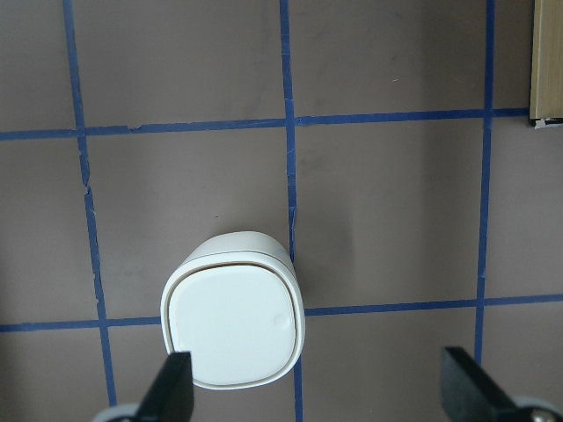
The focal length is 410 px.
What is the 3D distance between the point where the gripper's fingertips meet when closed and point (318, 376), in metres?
0.401

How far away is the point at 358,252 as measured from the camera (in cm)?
50.1

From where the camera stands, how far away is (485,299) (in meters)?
0.516

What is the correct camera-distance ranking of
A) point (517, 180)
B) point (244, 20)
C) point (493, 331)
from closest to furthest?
point (244, 20)
point (517, 180)
point (493, 331)

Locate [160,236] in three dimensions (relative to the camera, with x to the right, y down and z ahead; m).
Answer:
(-0.152, 0.035, 0.490)

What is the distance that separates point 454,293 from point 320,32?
355 millimetres

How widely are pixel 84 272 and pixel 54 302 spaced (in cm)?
5.5

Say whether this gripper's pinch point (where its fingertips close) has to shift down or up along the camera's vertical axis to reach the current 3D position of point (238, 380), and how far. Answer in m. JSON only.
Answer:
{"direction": "down", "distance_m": 0.099}

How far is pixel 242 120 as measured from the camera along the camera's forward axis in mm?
469

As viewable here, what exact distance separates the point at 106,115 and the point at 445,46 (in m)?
0.395

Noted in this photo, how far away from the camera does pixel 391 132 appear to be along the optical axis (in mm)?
477

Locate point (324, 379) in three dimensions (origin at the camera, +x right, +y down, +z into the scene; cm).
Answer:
(4.9, 22.2, 52.7)

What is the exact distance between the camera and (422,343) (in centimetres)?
52.3

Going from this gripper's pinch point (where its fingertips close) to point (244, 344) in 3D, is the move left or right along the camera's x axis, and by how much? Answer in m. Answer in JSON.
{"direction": "left", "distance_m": 0.049}

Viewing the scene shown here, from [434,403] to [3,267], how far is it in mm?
574

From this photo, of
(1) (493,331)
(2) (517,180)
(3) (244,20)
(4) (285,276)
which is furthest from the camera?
(1) (493,331)

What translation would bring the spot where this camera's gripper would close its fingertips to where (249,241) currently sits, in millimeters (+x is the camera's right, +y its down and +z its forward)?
(-50, -26, 262)

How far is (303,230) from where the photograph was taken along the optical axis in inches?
19.45

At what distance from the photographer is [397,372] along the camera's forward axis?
52.9 cm

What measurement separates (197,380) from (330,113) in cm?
31.4

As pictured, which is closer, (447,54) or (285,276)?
(285,276)

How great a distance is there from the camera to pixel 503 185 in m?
0.492

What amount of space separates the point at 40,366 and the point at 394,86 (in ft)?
1.822

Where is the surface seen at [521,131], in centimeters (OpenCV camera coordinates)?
(27.9, -9.1, 48.2)

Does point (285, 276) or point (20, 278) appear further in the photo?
point (20, 278)

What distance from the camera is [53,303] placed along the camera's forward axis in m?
0.500

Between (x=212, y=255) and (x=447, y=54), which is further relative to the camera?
(x=447, y=54)
